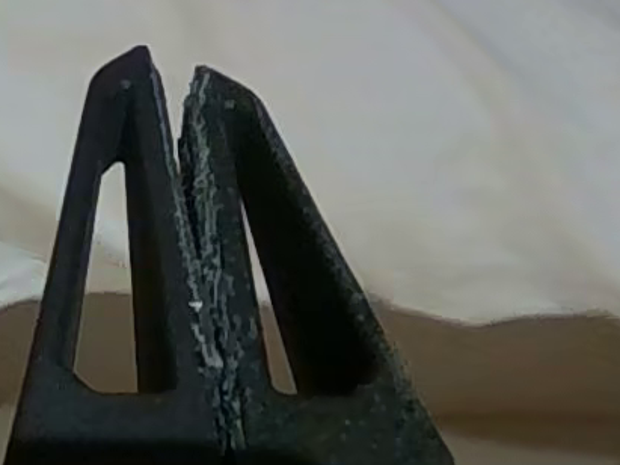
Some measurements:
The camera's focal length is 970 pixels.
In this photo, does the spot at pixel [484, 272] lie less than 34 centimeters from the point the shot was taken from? no
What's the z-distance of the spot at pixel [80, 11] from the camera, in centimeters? ~54.0 centimeters
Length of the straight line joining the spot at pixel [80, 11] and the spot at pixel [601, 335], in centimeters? ~62.1 centimeters
